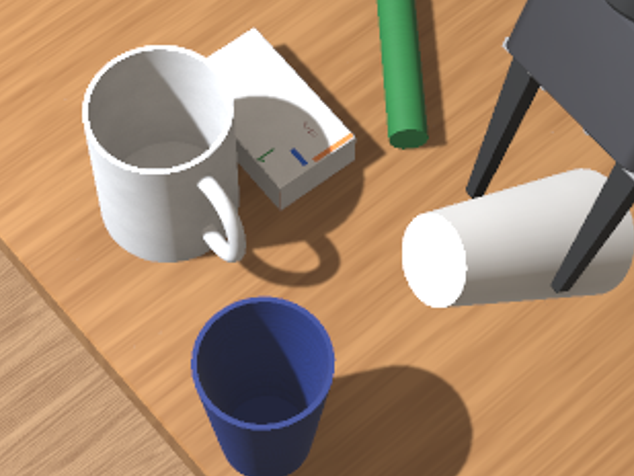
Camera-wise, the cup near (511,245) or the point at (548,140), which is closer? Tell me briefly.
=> The cup near (511,245), it seems.
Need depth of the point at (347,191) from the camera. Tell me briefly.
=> It's roughly 114.1 centimetres from the lens.
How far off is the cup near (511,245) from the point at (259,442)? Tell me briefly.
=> Looks like 18.3 centimetres.
